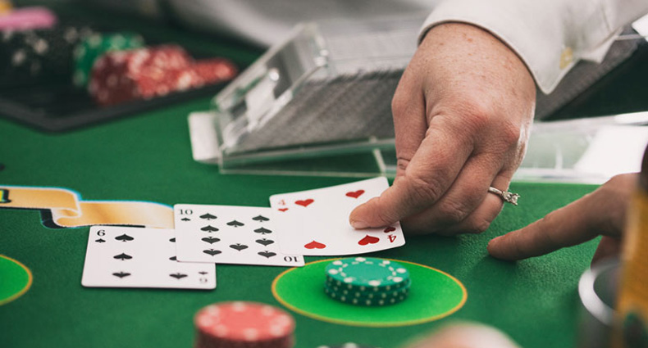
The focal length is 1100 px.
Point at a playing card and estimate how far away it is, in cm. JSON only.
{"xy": [140, 260], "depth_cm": 57.4}
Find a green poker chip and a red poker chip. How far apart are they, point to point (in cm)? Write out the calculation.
Green poker chip: at (367, 281), depth ≈ 53.9 cm
Red poker chip: at (244, 325), depth ≈ 43.9 cm
Gap across the image ≈ 5.3 cm
Depth gap = 53.9 - 43.9 = 10.0 cm
Total distance = √(gap across the image² + depth gap²) = √(5.3² + 10.0²) = 11.3 cm
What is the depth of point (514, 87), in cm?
66.3
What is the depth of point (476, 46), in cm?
67.9
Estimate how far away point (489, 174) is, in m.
0.64
